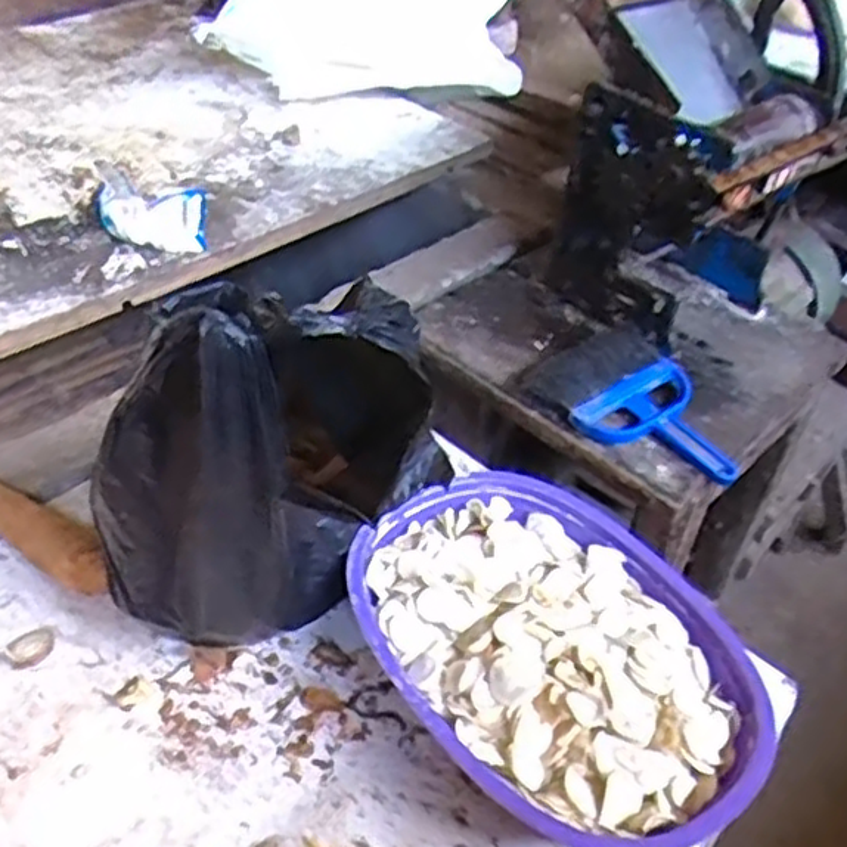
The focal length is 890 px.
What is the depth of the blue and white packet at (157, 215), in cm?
100.7
